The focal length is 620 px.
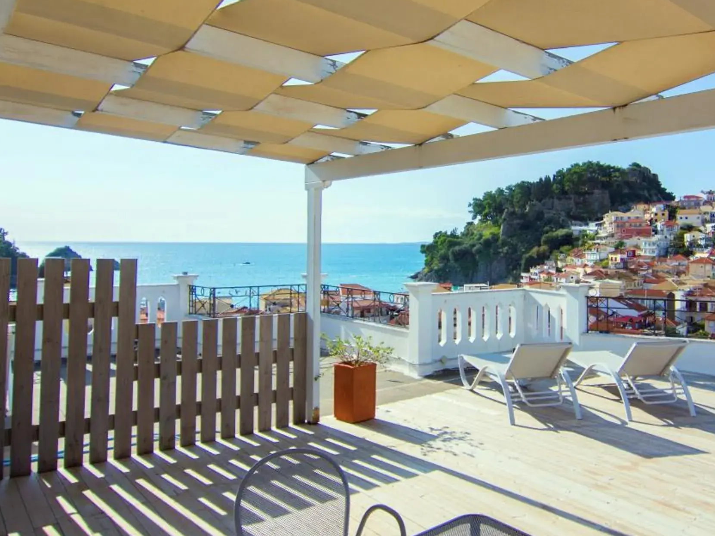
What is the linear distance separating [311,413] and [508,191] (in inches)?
1490

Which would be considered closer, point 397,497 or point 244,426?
point 397,497

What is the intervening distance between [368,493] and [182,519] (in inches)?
41.8

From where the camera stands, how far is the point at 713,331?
7.92 meters

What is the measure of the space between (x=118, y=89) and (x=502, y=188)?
40.5 meters

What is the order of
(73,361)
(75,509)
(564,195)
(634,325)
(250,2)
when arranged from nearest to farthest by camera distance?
(250,2) < (75,509) < (73,361) < (634,325) < (564,195)

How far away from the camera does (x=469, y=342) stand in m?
7.93

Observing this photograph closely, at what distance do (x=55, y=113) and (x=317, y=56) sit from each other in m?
2.13

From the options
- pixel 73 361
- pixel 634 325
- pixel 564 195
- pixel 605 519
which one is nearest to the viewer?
pixel 605 519

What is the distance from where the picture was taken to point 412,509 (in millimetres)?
3578

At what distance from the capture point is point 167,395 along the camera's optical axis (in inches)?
194

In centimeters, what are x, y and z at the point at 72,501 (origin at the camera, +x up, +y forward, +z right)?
(-140, 398, -166)

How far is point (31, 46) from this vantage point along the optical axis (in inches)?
121

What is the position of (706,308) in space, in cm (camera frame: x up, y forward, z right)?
(-59, 836, 513)

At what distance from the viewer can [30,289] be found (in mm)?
4513

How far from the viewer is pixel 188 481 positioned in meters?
4.25

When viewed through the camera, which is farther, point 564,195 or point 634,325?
point 564,195

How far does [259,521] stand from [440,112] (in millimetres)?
2594

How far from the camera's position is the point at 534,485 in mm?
3808

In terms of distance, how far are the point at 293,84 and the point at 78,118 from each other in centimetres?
169

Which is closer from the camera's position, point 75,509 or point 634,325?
point 75,509

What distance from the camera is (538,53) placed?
9.37 feet

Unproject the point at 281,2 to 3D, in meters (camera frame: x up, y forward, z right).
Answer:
(1.01, 2.46, -0.27)
